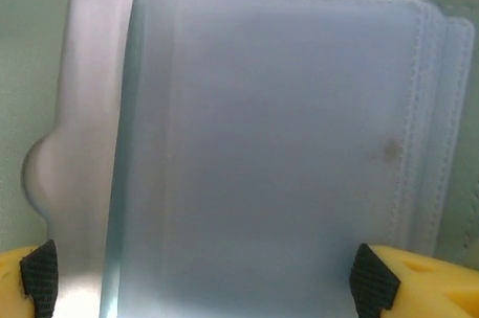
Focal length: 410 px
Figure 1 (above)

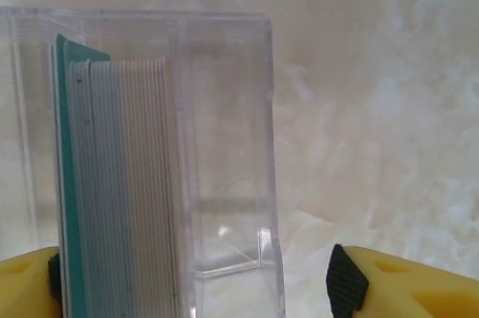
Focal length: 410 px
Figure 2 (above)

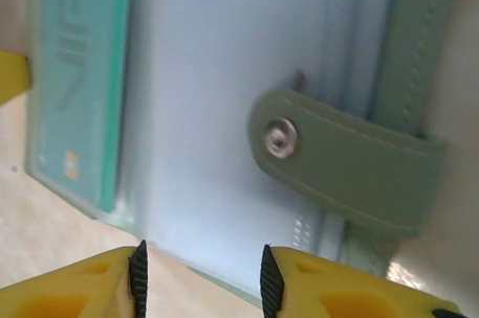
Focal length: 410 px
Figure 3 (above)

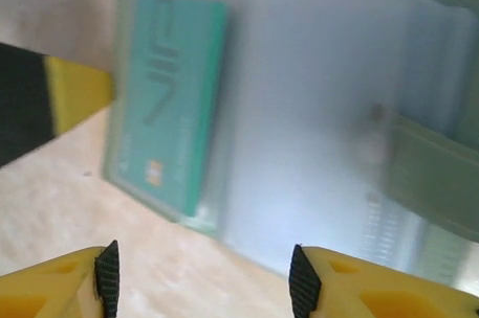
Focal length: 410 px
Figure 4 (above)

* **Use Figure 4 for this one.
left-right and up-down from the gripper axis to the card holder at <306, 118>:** 0.034 meters to the right, then 0.012 meters up
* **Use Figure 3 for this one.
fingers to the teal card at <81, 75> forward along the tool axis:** 0.071 meters
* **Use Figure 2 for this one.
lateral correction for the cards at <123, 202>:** Left
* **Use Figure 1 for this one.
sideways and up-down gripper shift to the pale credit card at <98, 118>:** 0.028 meters to the left, then 0.024 meters up
